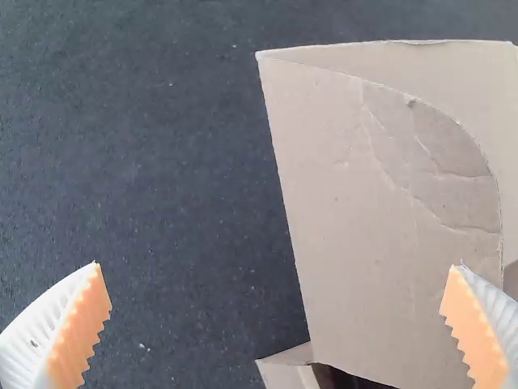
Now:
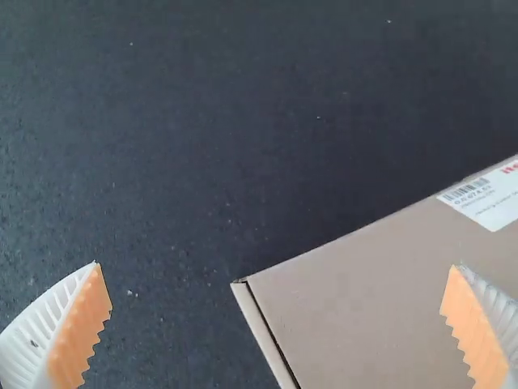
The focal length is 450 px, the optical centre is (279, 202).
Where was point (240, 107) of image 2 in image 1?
[272, 177]
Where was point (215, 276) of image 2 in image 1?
[233, 341]
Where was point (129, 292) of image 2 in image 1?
[141, 346]
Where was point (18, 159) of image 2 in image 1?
[29, 180]
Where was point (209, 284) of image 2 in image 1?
[226, 348]
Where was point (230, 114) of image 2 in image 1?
[262, 182]
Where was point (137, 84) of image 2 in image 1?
[171, 132]
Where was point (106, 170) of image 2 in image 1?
[128, 215]
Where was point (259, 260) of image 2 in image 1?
[278, 330]
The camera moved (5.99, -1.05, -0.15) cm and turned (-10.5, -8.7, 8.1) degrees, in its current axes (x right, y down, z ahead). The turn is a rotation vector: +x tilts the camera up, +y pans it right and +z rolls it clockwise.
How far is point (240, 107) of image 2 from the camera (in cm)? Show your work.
Same point in image 1: (272, 177)
Lens distortion: small
Without the rotation = (272, 177) rotated by (10.5, 8.7, -8.1) degrees = (332, 88)
Shift in x = 332 − 240 = 92 px
Pixels from centre = 332 − 279 = 53 px
Depth = (focal length × move right − pixels from centre × move ahead) ÷ shift = (450 × 5.99 − 53 × (-0.15)) ÷ 92 = (2695.5 − (-7.95)) ÷ 92 = 2703.45 ÷ 92 = 29.4 cm
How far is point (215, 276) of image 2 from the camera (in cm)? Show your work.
Same point in image 1: (233, 341)
Lens distortion: too large to triangulate
Depth by eye ≈ 26.9 cm
